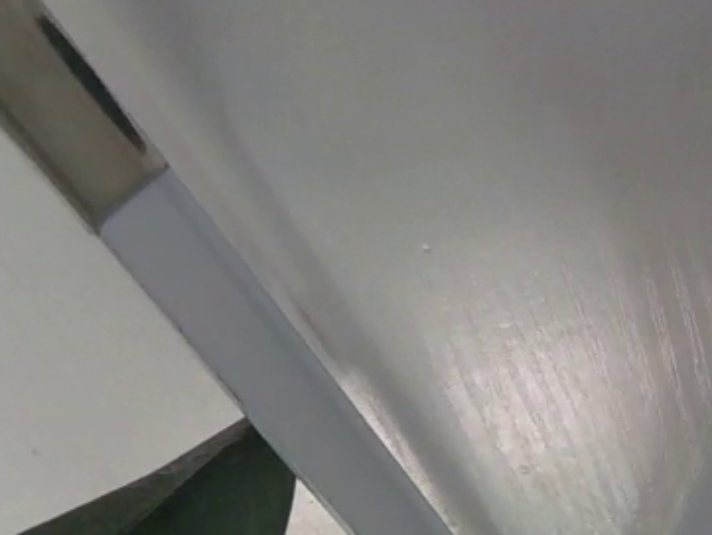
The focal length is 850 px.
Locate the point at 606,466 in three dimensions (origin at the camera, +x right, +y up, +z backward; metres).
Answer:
(0.046, -0.037, -0.151)

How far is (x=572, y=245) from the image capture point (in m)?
0.133

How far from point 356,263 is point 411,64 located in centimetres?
3.5

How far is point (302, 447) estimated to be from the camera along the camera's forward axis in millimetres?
150

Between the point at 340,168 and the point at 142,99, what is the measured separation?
0.102 feet

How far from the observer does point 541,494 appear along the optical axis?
158mm

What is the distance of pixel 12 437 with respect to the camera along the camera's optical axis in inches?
7.15

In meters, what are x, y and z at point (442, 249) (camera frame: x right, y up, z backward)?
(0.015, 0.003, -0.139)

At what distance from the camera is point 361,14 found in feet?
0.411

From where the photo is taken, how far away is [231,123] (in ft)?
0.454

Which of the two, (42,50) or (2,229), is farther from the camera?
(2,229)

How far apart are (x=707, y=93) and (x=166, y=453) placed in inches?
4.74

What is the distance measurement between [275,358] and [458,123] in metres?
0.051

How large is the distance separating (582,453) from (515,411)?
0.015 meters

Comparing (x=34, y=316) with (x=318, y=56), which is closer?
(x=318, y=56)

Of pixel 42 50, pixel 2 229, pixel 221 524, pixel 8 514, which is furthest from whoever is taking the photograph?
pixel 8 514

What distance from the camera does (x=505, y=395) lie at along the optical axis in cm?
14.9

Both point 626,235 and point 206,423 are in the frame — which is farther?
point 206,423

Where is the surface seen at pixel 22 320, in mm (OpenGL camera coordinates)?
(-58, -10, -167)

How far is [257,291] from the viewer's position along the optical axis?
0.150 metres

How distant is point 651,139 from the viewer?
122 mm

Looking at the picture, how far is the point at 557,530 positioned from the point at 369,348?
53 mm

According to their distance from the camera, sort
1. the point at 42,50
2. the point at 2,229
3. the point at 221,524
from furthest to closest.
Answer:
the point at 2,229 → the point at 42,50 → the point at 221,524
